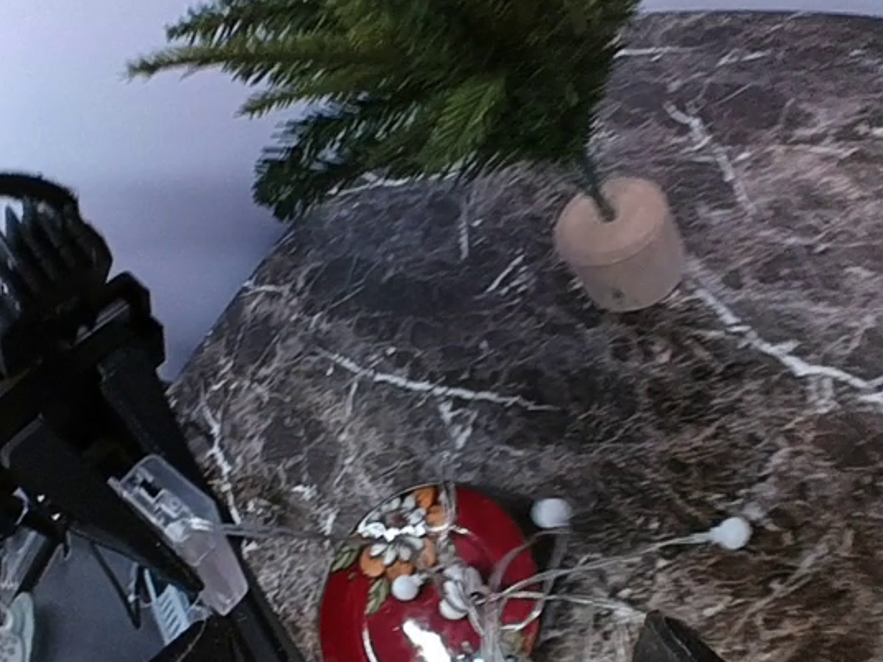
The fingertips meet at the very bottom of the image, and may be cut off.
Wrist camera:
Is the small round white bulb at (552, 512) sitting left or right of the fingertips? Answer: right
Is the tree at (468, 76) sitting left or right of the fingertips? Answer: right
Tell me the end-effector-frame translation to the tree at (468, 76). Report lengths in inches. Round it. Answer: 1 right, 4 up and 8 forward
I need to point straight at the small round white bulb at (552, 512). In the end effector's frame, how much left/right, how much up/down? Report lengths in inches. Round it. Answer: 3 right and 5 down
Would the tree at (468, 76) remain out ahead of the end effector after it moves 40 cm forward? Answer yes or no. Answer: No.
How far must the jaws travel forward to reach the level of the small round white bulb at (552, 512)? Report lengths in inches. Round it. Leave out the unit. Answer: 7
